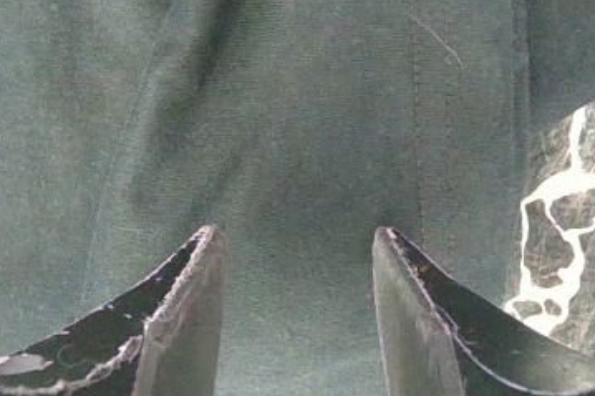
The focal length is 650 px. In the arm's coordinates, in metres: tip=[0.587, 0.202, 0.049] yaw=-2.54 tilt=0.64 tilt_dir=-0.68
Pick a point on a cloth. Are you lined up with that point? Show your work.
Cloth: pixel (105, 4)
Where the gripper would land if lowered straight down: (306, 224)
Error right in the picture ≈ -0.049 m
Error up in the picture ≈ 0.053 m
Picture right, in the arm's axes = (cos(yaw), sin(yaw)) = (cos(-2.54), sin(-2.54)) = (-0.824, -0.566)
Picture up, in the arm's axes = (-sin(yaw), cos(yaw)) = (0.566, -0.824)
Move = error right * picture right + error up * picture up = -0.049 * (-0.824, -0.566) + 0.053 * (0.566, -0.824) = (0.070, -0.016) m
Goal = tip + move = (0.587, 0.202) + (0.070, -0.016) = (0.657, 0.186) m
Length of the move = sqrt(0.070^2 + (-0.016)^2) = 0.072 m
Lined up (within 0.02 m)? 0.072 >= 0.02, so no
